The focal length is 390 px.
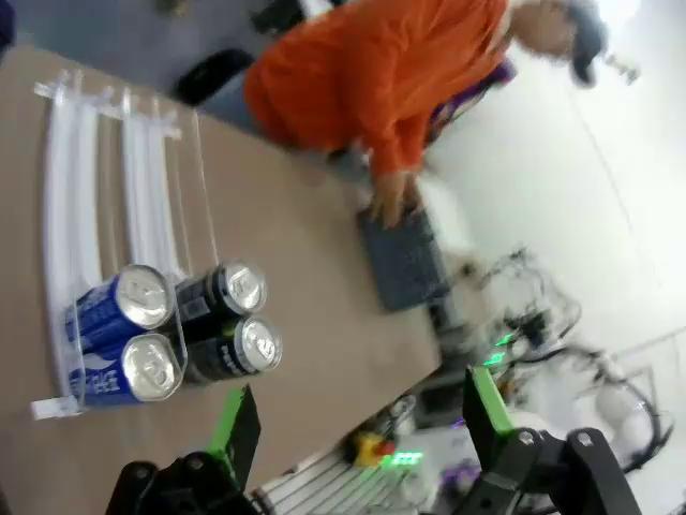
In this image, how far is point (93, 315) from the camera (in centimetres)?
26.5

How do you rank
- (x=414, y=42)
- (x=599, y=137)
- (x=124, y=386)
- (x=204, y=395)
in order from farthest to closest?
(x=599, y=137)
(x=414, y=42)
(x=204, y=395)
(x=124, y=386)

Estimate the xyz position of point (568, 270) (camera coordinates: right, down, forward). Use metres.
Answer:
(2.343, -0.068, 3.711)

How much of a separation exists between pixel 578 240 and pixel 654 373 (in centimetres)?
172.6

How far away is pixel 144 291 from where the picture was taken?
0.877 ft

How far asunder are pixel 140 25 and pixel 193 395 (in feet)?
7.364

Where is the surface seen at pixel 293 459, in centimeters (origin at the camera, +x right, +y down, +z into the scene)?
(-8.6, 27.5, 53.6)

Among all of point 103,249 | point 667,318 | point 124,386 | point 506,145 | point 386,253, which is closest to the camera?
point 124,386

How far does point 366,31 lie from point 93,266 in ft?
2.093

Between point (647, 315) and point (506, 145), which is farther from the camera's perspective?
point (506, 145)

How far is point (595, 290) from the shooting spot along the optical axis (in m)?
3.553

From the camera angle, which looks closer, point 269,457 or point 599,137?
point 269,457

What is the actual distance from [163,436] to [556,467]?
0.410m

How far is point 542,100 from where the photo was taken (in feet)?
12.340

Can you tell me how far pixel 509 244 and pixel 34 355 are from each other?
170.87 inches

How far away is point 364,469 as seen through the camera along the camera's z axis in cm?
91.4

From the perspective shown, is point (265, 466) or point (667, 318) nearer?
point (265, 466)

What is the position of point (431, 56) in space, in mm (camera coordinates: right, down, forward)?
(173, -470, 722)

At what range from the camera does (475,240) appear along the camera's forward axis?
4.276m

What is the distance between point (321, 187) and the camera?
89.9 cm

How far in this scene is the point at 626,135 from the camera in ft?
10.670

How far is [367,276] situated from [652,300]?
12.636 feet

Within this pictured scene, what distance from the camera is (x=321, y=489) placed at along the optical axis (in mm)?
754
